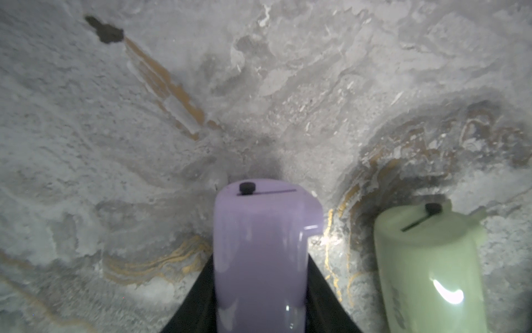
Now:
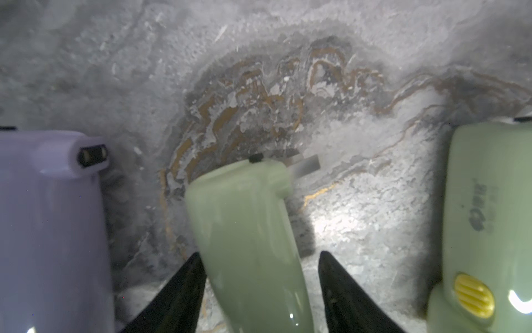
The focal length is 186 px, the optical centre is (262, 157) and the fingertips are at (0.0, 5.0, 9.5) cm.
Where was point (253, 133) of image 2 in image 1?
[410, 181]
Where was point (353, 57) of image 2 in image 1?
[501, 118]
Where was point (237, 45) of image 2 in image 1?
[408, 108]
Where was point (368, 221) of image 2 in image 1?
[494, 258]
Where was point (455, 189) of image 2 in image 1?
out of view
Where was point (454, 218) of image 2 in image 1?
out of view
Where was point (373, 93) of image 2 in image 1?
[514, 147]
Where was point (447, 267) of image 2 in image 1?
out of view
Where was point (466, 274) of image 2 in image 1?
out of view
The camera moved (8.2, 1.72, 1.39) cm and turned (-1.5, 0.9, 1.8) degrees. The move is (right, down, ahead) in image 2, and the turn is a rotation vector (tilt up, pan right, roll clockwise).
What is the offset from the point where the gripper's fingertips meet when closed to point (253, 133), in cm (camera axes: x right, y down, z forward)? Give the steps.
Same point in image 1: (410, 181)
Lens distortion: small
With the camera's turn undone = (410, 181) rotated by (1.5, -0.9, -1.8) degrees = (405, 171)
Disparity in x = 405 − 253 = 152 px
Pixels from centre = 405 − 262 = 143 px
Depth = (focal length × move right − pixels from centre × move ahead) ÷ disparity = (186 × 8.2 − 143 × 1.39) ÷ 152 = (1525.2 − 198.77) ÷ 152 = 1326.43 ÷ 152 = 8.7 cm
Right of the camera = (x − centre x) × depth ÷ focal length = (253 − 262) × 8.7 ÷ 186 = -0.4 cm
Down from the camera = (y − centre y) × depth ÷ focal length = (133 − 157) × 8.7 ÷ 186 = -1.1 cm
From the fingertips = (right, down, depth) − fingertips = (-0.4, -1.1, 8.7) − (0.0, 5.0, 9.5) = (-0.4, -6.1, -0.8) cm
Is that point where the fingertips would close? no
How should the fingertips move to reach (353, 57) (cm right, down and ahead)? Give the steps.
Same point in image 1: (501, 118)
Lens distortion: small
With the camera's turn undone = (501, 118) rotated by (1.5, -0.9, -1.8) degrees = (493, 106)
Disparity in x = 493 − 353 = 140 px
Pixels from centre = 493 − 262 = 231 px
Depth = (focal length × move right − pixels from centre × move ahead) ÷ disparity = (186 × 8.2 − 231 × 1.39) ÷ 140 = (1525.2 − 321.09) ÷ 140 = 1204.11 ÷ 140 = 8.6 cm
Right of the camera ≈ 4.3 cm
Down from the camera ≈ -4.3 cm
From the fingertips = (right, down, depth) − fingertips = (4.3, -4.3, 8.6) − (0.0, 5.0, 9.5) = (4.3, -9.3, -0.9) cm
Is that point where the fingertips would close? no
